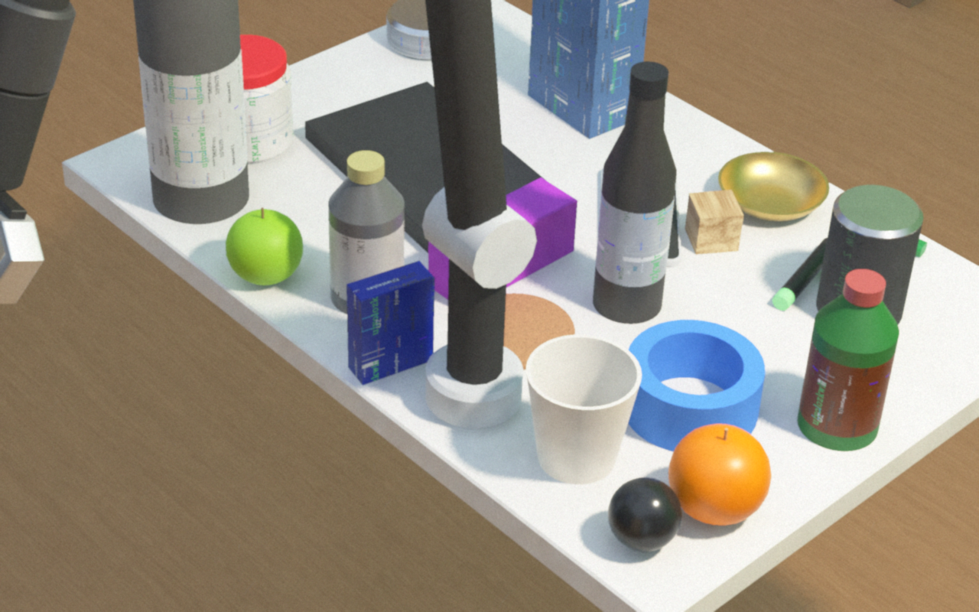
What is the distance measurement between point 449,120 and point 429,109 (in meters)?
0.499

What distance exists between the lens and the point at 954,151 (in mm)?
2976

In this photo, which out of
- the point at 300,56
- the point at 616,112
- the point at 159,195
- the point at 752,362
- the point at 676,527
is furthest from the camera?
the point at 300,56

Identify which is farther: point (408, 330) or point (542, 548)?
point (408, 330)

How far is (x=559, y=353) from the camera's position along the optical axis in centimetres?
145.1

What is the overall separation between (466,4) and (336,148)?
52.5 cm

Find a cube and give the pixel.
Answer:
[713, 222]

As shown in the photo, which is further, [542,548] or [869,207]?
[869,207]

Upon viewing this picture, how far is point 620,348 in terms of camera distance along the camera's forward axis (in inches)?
56.64

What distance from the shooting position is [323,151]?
5.853 ft

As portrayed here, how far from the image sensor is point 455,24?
1264 millimetres

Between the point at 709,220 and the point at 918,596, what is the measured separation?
30.32 inches

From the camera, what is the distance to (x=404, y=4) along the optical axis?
194.7cm

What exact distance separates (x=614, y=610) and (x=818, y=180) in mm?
548

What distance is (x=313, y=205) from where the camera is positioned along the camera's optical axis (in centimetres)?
172.4

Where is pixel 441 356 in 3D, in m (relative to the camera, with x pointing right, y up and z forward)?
(-0.038, -0.040, 1.508)

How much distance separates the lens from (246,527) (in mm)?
2283

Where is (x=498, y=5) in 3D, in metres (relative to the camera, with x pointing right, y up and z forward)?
(0.009, 0.321, 2.021)
